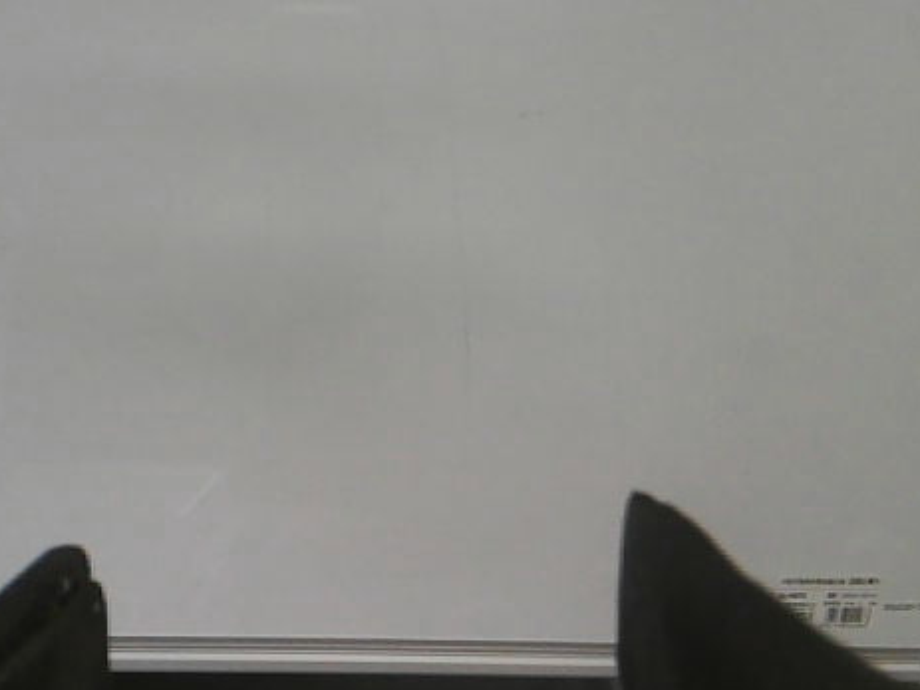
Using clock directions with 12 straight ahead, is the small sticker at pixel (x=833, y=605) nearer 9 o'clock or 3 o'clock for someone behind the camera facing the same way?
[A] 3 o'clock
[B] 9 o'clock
A
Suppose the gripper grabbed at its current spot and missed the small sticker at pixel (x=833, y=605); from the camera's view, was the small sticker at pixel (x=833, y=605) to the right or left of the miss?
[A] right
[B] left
A
